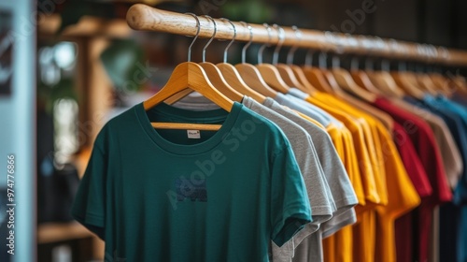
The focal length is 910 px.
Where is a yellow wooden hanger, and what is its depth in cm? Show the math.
Position in the image: (191, 82)
Edge pixels: (177, 128), (197, 18)
Span in the image = √((197 - 177)² + (128 - 18)²) = 112 px
Actual span ≈ 26.5 cm
Depth = focal length · actual span / span in the image = 910 · 26.5 / 112 = 215.3 cm
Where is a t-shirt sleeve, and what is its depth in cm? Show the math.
Position in the image: (287, 197)
Edge pixels: (287, 144), (288, 240)
Span in the image = √((288 - 287)² + (240 - 144)²) = 96 px
Actual span ≈ 21.5 cm
Depth = focal length · actual span / span in the image = 910 · 21.5 / 96 = 203.8 cm
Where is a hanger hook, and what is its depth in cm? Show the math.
Position in the image: (195, 36)
Edge pixels: (190, 61), (196, 16)
Span in the image = √((196 - 190)² + (61 - 16)²) = 45 px
Actual span ≈ 10.9 cm
Depth = focal length · actual span / span in the image = 910 · 10.9 / 45 = 220.4 cm
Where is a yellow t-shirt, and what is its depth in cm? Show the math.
Position in the image: (358, 148)
Edge pixels: (329, 101), (379, 202)
Span in the image = √((379 - 329)² + (202 - 101)²) = 113 px
Actual span ≈ 29.4 cm
Depth = focal length · actual span / span in the image = 910 · 29.4 / 113 = 236.8 cm
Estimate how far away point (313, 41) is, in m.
2.633
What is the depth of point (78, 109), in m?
3.569
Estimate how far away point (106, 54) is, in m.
3.478
